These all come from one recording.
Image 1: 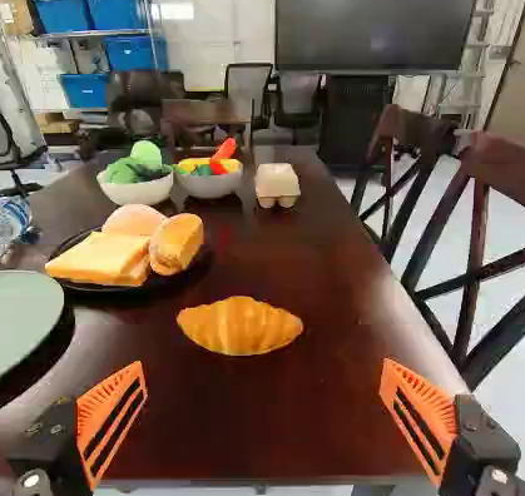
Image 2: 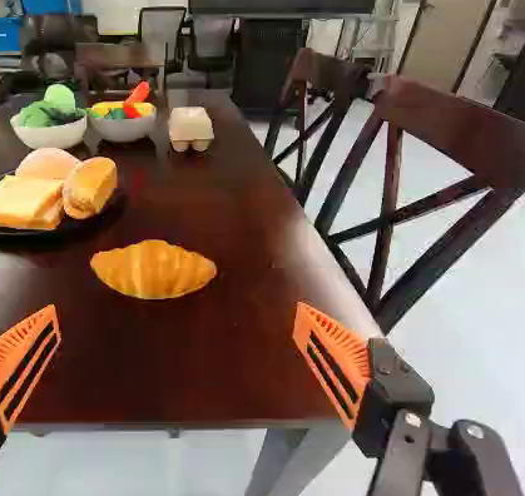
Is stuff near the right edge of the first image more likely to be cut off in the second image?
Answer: no
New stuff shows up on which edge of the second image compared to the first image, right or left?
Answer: right
